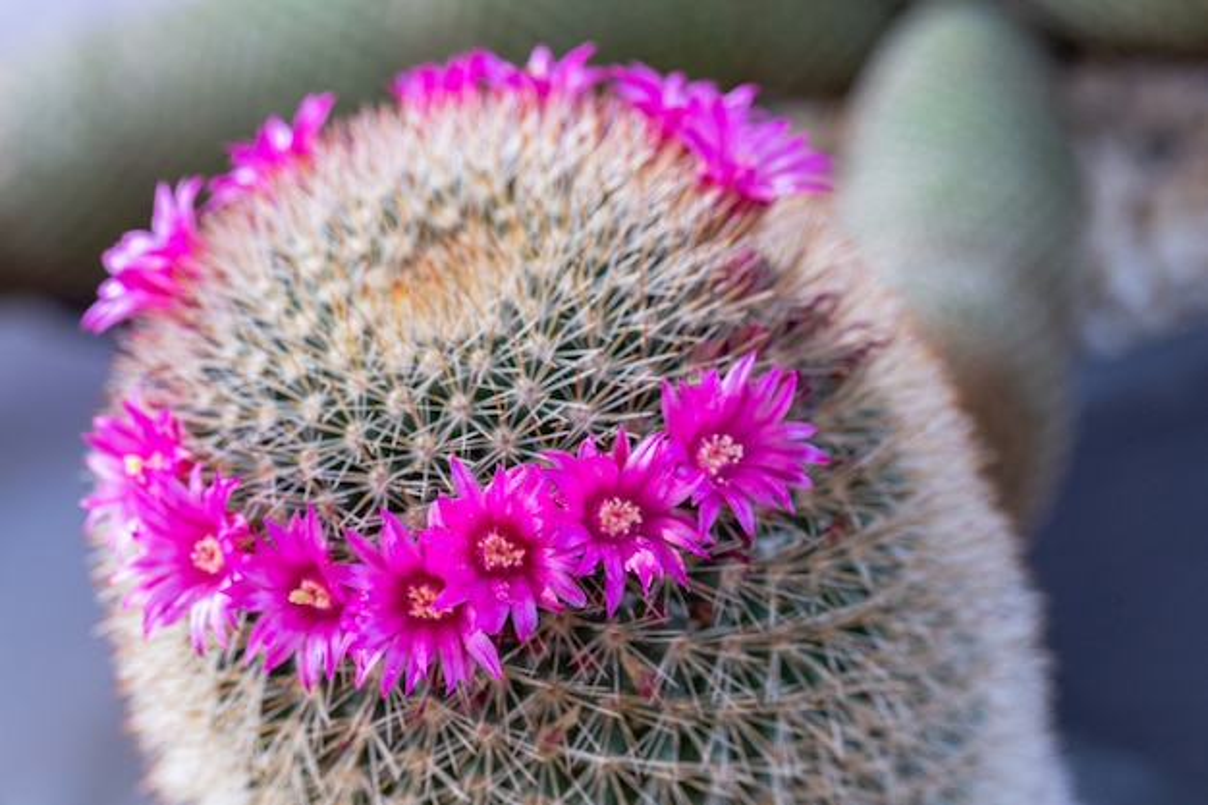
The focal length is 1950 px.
Input: Tell me how long the pink flower at (410, 614) is, end to end. Measure in centimetres. Roughly is fine. Just the number.
Output: 2
Input: Is the width of the pink cactus flower at (628, 510) above 3 cm?
Output: nope
Input: Estimate the true distance between the pink cactus flower at (628, 510) and the green cactus body at (541, 358). Measure in centimetres. Roughly is fine. Just the number.
Output: 2
